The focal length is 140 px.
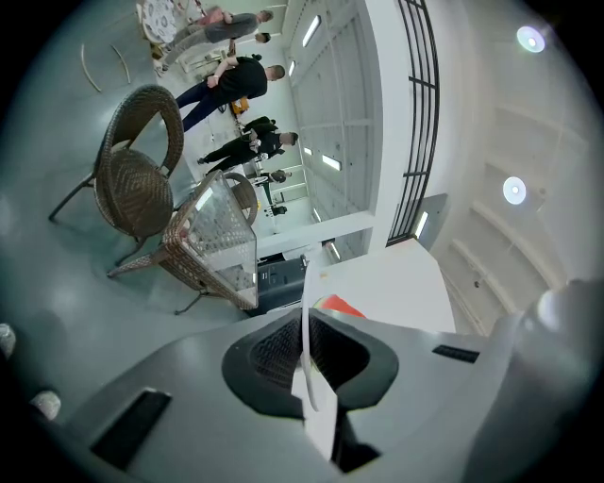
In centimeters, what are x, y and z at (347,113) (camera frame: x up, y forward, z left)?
(246.6, 215.9, -86.4)

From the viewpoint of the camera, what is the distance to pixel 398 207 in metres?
2.454

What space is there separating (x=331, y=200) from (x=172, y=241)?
196.81 inches

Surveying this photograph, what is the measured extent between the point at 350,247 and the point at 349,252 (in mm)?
200

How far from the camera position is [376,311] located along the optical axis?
2081 mm

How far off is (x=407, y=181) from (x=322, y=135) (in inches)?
116.24

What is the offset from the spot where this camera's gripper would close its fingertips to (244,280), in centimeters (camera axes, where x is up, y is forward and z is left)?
(-17.4, 63.7, 33.4)

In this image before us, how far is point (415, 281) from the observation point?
2254 millimetres

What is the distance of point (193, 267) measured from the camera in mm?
412

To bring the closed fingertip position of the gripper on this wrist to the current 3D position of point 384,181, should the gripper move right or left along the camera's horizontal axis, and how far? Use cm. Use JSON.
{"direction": "right", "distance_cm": 117.1}

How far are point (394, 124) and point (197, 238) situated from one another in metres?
2.230

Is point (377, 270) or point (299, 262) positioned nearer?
point (299, 262)

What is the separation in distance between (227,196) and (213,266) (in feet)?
1.635

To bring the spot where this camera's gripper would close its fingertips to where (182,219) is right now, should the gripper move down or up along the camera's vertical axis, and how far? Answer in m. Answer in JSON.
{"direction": "up", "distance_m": 0.118}

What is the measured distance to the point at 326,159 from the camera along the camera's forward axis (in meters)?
3.381

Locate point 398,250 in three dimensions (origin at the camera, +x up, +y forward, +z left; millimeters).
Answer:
(-230, 2805, -2111)

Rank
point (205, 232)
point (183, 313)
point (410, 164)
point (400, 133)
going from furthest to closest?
point (410, 164) → point (400, 133) → point (183, 313) → point (205, 232)

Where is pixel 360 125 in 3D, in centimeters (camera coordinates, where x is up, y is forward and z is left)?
(202.7, 202.1, -100.3)

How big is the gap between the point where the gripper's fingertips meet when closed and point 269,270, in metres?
1.922

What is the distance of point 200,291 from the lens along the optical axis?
75.4 cm

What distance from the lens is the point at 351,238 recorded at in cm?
417.5

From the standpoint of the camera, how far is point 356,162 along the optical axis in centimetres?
266.1

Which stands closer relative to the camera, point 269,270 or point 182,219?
point 182,219

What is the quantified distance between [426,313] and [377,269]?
122.3 centimetres

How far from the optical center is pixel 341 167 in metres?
2.767

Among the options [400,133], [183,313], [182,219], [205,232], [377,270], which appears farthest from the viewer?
[377,270]

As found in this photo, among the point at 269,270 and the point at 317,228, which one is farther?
the point at 317,228
